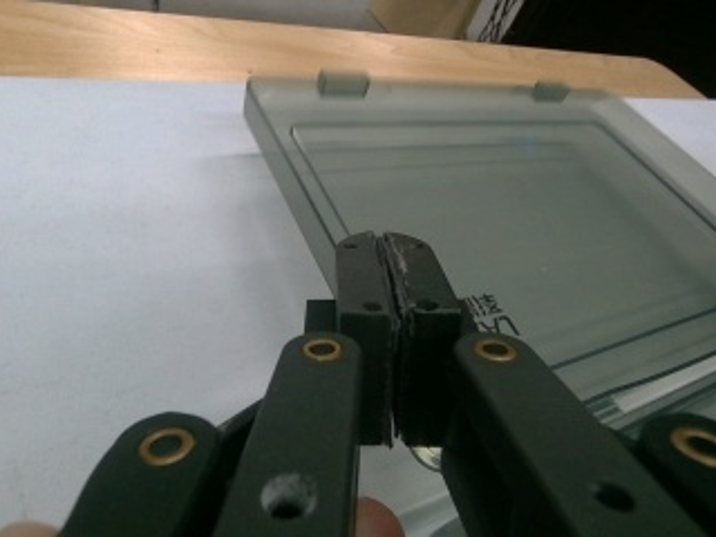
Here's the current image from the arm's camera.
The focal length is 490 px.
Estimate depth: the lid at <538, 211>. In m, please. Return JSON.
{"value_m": 0.222}
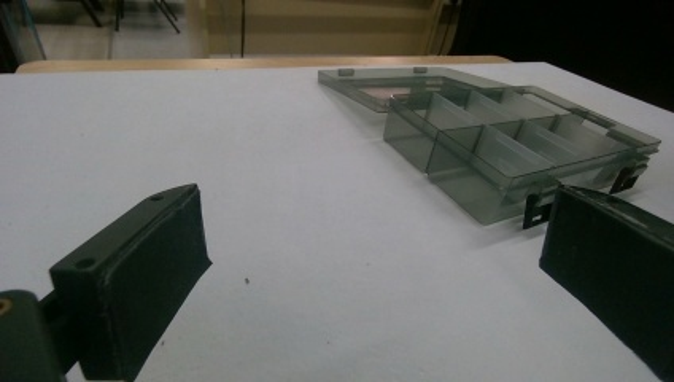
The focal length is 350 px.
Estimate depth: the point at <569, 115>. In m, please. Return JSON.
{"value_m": 0.311}
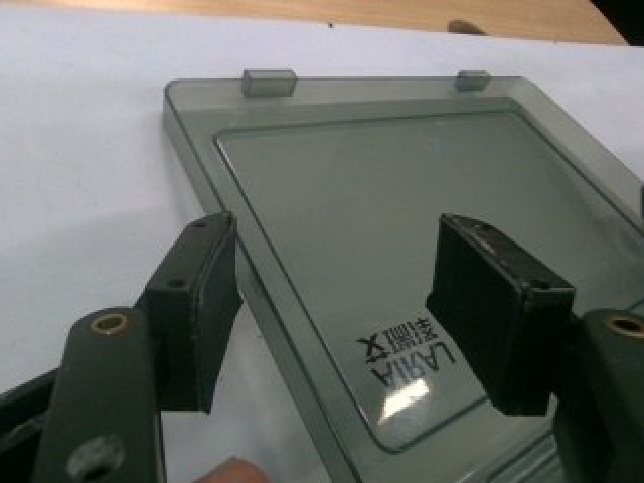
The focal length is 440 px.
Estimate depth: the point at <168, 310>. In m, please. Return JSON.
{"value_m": 0.067}
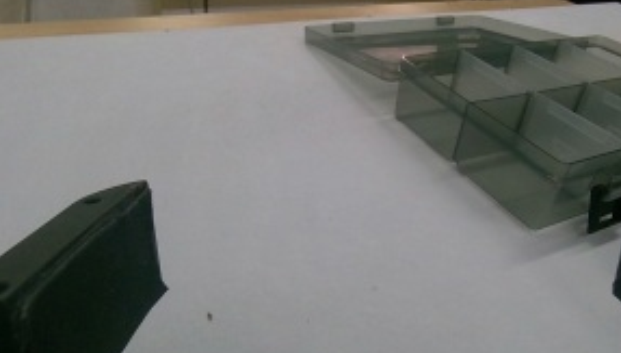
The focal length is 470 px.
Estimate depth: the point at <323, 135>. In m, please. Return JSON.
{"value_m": 0.286}
